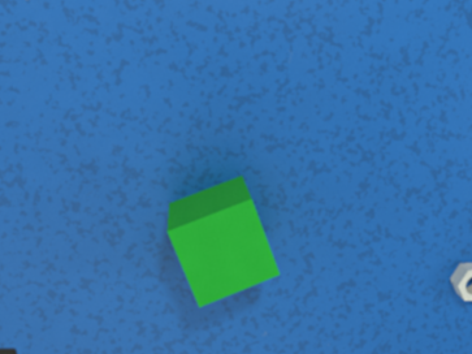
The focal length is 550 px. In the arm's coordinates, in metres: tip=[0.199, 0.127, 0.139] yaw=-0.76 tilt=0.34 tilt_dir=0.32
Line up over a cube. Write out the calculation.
Cube: at (220, 241)
Going straight down, the gripper lands at: (221, 168)
Offset right in the picture ≈ -0.003 m
Offset up in the picture ≈ -0.021 m
Picture right, in the arm's axes = (cos(yaw), sin(yaw)) = (cos(-0.76), sin(-0.76)) = (0.725, -0.689)
Picture up, in the arm's axes = (-sin(yaw), cos(yaw)) = (0.689, 0.725)
Move = offset right * picture right + offset up * picture up = -0.003 * (0.725, -0.689) + (-0.021) * (0.689, 0.725) = (-0.017, -0.013) m
Target = tip + move = (0.199, 0.127) + (-0.017, -0.013) = (0.182, 0.114) m
Distance to move = sqrt((-0.017)^2 + (-0.013)^2) = 0.021 m
Lined up before the move (within 0.02 m)? 0.021 >= 0.02, so no
